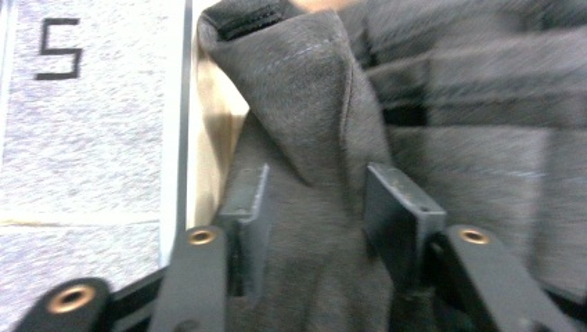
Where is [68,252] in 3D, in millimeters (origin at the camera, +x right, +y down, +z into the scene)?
(-522, 200, 691)

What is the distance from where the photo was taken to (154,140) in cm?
75.0

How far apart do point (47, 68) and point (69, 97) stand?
0.319ft

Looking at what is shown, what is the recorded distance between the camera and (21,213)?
2.289 feet

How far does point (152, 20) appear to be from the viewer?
812 millimetres

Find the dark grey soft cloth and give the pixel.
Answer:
[312,139]

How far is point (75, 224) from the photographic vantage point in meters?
0.703

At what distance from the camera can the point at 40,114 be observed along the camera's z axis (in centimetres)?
73.7

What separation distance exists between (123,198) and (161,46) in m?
0.409

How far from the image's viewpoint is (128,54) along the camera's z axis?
0.786 m

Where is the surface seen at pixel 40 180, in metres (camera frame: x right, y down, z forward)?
(-0.603, 0.034, 0.711)

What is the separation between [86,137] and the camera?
0.738 m

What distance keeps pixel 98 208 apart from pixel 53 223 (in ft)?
0.349

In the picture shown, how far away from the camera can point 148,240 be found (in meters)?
0.709

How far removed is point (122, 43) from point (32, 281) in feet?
2.012
